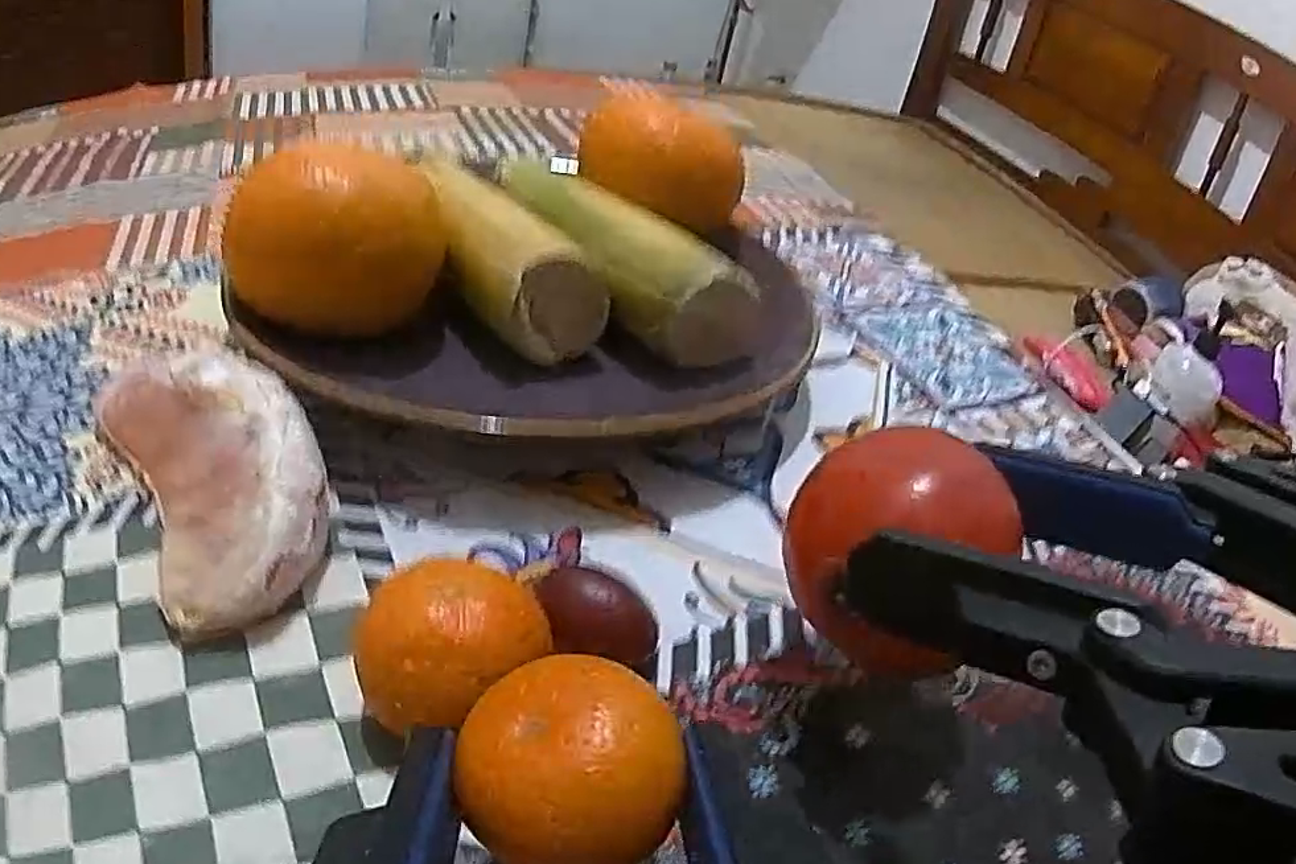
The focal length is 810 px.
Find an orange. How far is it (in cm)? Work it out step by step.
Pixel: (568, 758)
Edges: (491, 688), (653, 850)
Apparent size = sqrt((653 - 491)^2 + (850 - 688)^2) = 229 px
True size: about 3.2 cm
Distance = focal length * true size / apparent size = 810 * 3.2 / 229 = 11.3 cm
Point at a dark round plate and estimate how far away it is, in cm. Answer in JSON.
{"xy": [436, 370], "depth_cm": 23.0}
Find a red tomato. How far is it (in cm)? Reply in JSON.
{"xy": [899, 478], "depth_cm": 14.0}
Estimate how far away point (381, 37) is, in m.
1.490
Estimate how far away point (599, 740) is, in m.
0.105
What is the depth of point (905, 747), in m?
0.166
